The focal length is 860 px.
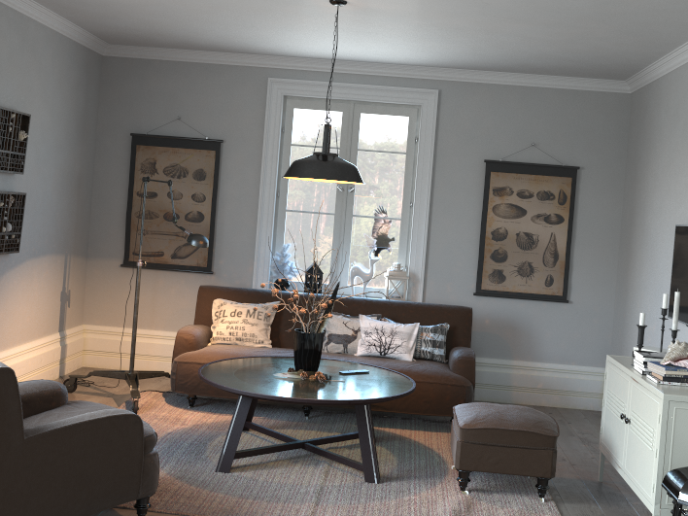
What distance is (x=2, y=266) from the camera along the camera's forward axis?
5.90 metres

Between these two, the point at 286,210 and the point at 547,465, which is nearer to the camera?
the point at 547,465

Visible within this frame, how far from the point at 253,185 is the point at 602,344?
322 cm

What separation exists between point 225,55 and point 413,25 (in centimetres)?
219

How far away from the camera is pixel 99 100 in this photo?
7.37 meters

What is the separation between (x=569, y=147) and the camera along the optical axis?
23.3 feet

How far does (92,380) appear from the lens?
6943mm

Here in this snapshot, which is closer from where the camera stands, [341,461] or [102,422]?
[102,422]

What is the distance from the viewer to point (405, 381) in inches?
208

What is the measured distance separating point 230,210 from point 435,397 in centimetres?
252

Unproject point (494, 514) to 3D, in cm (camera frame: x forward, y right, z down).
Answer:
(441, 76, 130)

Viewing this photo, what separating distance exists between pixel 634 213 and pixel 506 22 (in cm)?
221

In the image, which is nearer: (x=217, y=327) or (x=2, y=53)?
(x=2, y=53)

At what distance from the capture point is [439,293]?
7234 millimetres

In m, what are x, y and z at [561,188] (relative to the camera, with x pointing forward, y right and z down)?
(7.07, 1.80, -0.58)

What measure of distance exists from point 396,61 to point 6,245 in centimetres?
328

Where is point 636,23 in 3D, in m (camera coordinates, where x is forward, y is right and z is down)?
(5.02, 1.74, -1.39)

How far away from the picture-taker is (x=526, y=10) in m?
4.92

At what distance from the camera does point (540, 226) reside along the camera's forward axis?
7.10 m

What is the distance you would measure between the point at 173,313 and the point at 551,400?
326 centimetres

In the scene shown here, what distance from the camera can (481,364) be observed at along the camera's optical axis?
721 centimetres

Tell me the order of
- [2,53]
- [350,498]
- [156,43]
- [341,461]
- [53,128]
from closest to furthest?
1. [350,498]
2. [341,461]
3. [2,53]
4. [53,128]
5. [156,43]

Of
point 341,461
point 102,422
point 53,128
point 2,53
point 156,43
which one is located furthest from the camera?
point 156,43
